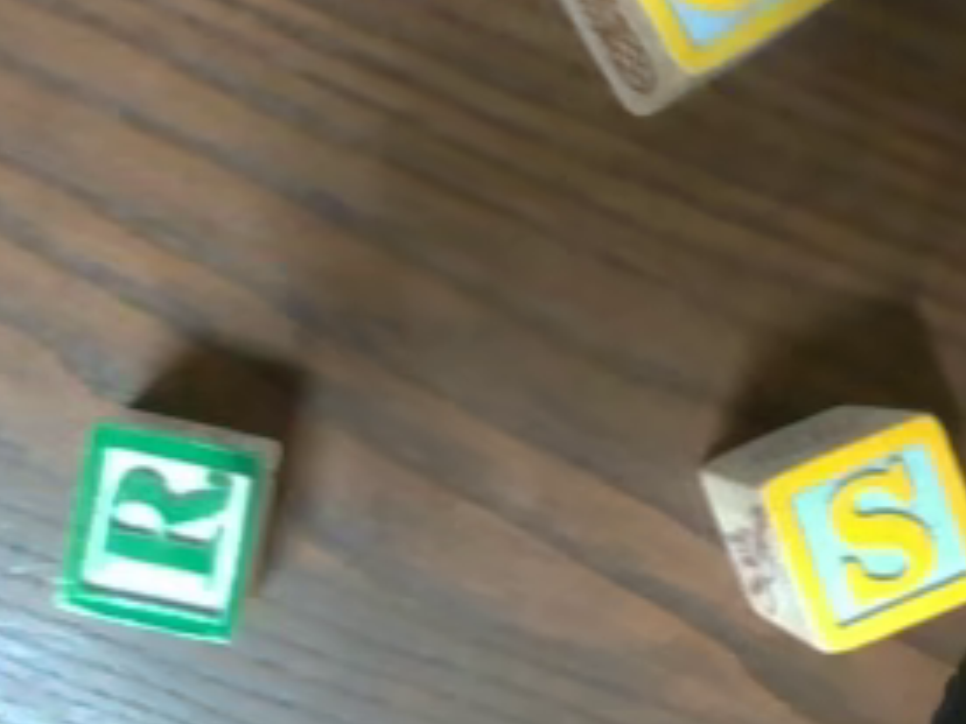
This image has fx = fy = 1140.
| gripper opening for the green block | 2.9 centimetres |
